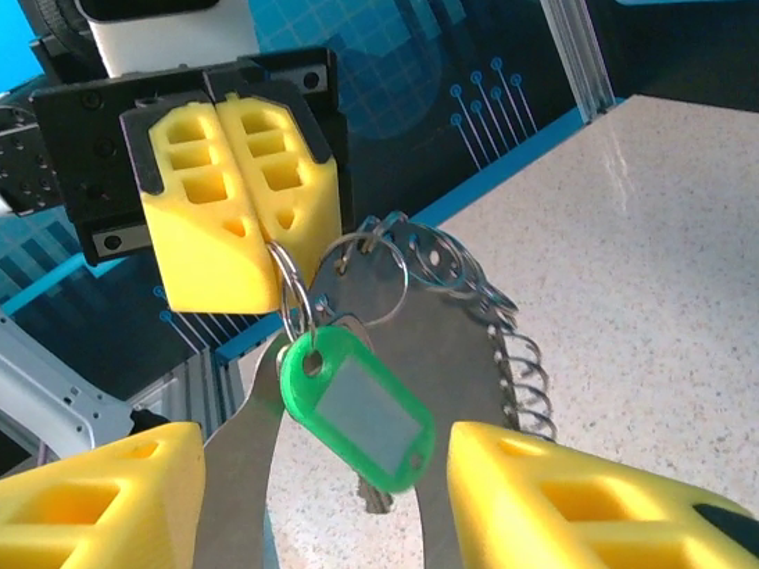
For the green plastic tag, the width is 23 mm.
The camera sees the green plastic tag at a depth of 121 mm.
